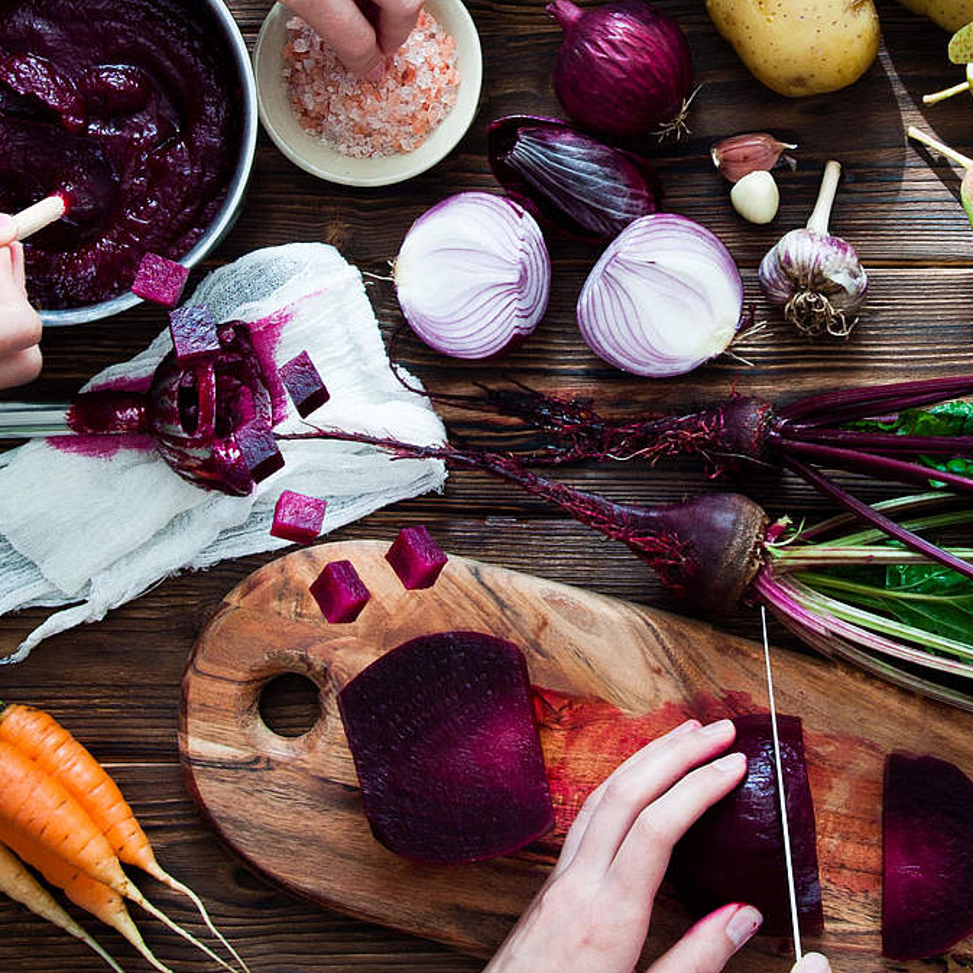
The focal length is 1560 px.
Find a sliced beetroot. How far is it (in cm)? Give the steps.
Location: (447, 749)
Endpoints: (419, 638), (477, 859)
Apparent size = √((477 − 419)² + (859 − 638)²) = 228 px
Physical size ≈ 9.8 cm
Depth = focal length × physical size / apparent size = 1560 × 9.8 / 228 = 67.1 cm
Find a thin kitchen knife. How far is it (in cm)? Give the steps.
Location: (779, 782)
Endpoints: (762, 605), (797, 960)
Apparent size = √((797 − 762)² + (960 − 605)²) = 357 px
Physical size ≈ 14.8 cm
Depth = focal length × physical size / apparent size = 1560 × 14.8 / 357 = 64.7 cm
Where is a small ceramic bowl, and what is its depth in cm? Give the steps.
Location: (367, 166)
Endpoints: (262, 126), (479, 77)
Apparent size = √((479 − 262)² + (126 − 77)²) = 222 px
Physical size ≈ 9.8 cm
Depth = focal length × physical size / apparent size = 1560 × 9.8 / 222 = 68.9 cm
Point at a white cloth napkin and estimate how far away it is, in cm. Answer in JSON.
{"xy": [143, 500], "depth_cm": 69.4}
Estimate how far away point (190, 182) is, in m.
0.646
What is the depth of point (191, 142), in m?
0.648
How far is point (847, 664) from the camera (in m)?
0.678
